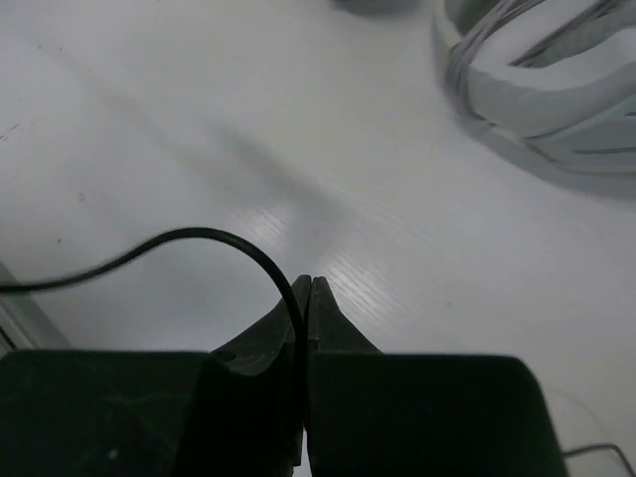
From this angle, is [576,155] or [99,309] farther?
[99,309]

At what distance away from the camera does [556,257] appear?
0.25 metres

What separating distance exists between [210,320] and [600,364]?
250mm

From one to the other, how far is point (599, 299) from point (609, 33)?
150mm

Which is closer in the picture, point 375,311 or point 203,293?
point 375,311

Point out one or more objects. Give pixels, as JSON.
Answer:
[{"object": "thin black cable", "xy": [199, 233]}]

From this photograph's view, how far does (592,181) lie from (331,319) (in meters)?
0.25

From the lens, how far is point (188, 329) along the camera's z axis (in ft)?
0.91

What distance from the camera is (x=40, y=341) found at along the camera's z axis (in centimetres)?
29.6

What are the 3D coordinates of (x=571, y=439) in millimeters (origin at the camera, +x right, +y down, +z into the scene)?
(140, 116, 219)

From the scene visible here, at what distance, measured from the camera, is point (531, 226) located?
25.8 cm

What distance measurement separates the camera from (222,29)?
35.5 centimetres

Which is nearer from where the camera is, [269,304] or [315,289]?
[315,289]

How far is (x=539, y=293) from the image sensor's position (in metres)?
0.24

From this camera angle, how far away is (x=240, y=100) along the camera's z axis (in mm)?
328

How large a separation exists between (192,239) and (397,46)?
0.743 feet

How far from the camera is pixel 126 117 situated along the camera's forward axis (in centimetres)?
34.3

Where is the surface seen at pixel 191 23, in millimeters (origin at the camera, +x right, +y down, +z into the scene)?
(-128, -200, 364)
